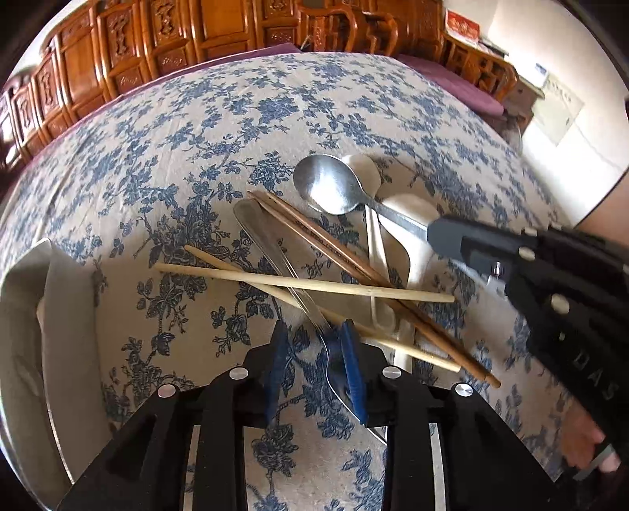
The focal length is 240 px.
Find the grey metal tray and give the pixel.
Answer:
(24, 334)

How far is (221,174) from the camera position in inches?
7.15

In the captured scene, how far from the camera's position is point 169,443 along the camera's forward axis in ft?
0.143

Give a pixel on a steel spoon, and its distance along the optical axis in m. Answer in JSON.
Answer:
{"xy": [328, 185], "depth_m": 0.151}

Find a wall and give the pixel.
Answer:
(593, 123)

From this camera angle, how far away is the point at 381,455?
0.102 meters

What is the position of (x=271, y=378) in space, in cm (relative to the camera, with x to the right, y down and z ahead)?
(-1.5, 3.8, 7.6)

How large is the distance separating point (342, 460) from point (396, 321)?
8.8cm

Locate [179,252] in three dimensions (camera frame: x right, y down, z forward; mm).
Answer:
(-94, -11, 150)

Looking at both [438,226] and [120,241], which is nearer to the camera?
[438,226]

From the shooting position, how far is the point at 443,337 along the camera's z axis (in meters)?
0.129

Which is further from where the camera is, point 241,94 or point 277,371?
point 241,94

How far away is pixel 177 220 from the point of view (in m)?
0.161

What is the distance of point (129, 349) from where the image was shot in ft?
0.387

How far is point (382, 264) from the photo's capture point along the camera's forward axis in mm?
151

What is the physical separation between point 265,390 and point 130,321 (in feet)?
0.399

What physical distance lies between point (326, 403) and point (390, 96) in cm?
37.5

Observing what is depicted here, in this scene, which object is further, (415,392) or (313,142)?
(313,142)

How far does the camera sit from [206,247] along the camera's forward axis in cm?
15.3

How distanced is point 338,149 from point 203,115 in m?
0.181

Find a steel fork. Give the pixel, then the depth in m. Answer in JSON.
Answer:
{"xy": [275, 252], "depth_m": 0.154}
